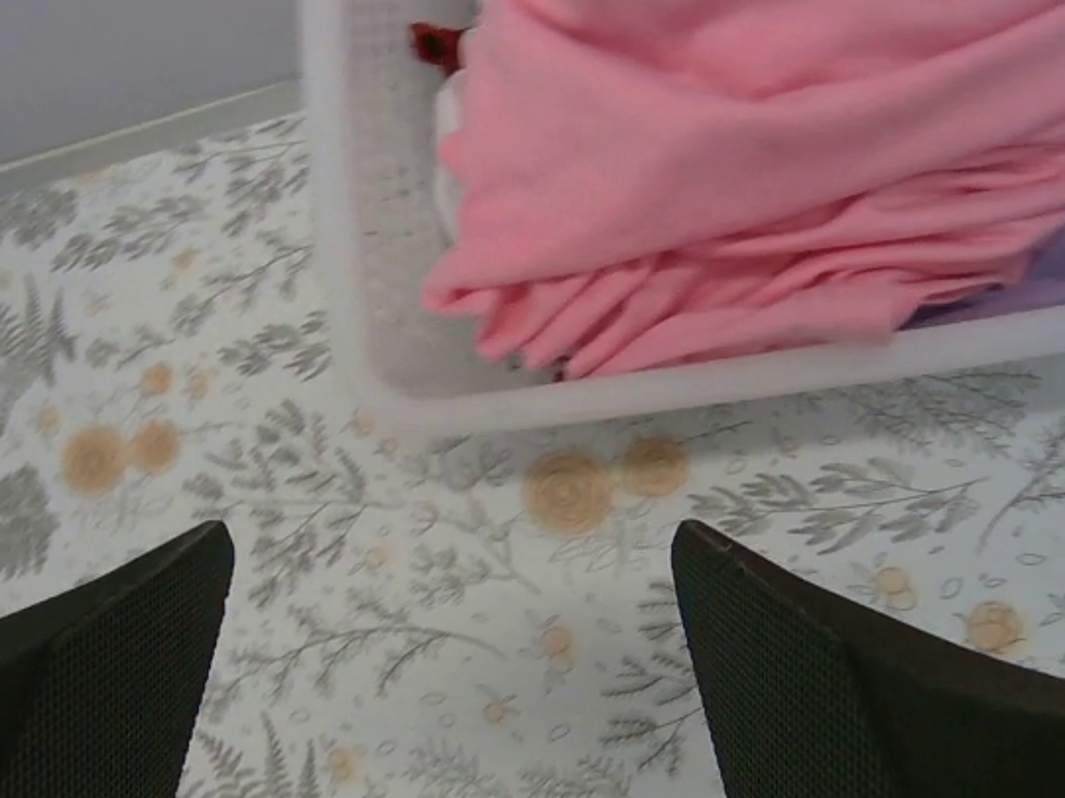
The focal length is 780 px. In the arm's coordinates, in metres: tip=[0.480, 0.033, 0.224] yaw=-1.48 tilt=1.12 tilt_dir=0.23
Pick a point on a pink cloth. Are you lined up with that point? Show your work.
Pink cloth: at (717, 156)
Going straight down, the gripper lands at: (583, 587)
Error right in the picture ≈ 0.060 m
Error up in the picture ≈ 0.117 m
Picture right, in the arm's axes = (cos(yaw), sin(yaw)) = (cos(-1.48), sin(-1.48)) = (0.091, -0.996)
Picture up, in the arm's axes = (-sin(yaw), cos(yaw)) = (0.996, 0.091)
Move = error right × picture right + error up × picture up = 0.060 × (0.091, -0.996) + 0.117 × (0.996, 0.091) = (0.122, -0.049) m
Goal = tip + move = (0.480, 0.033) + (0.122, -0.049) = (0.602, -0.016) m
Length of the move = √(0.122² + (-0.049)²) = 0.131 m
Lined up (within 0.02 m)? 0.131 ≥ 0.02, so no
